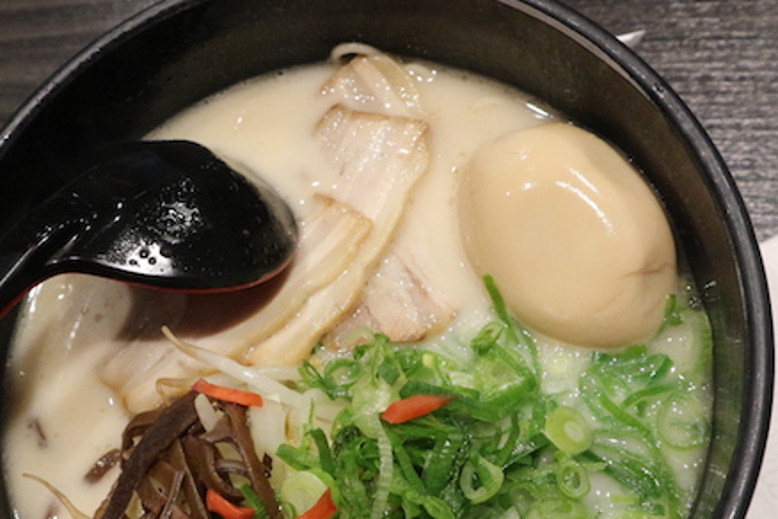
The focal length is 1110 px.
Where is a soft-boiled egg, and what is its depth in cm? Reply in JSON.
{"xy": [569, 235], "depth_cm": 26.1}
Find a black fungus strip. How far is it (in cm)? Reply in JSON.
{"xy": [142, 464], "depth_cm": 25.3}
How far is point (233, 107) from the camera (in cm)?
30.8
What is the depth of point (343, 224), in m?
0.283
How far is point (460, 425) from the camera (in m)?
0.250
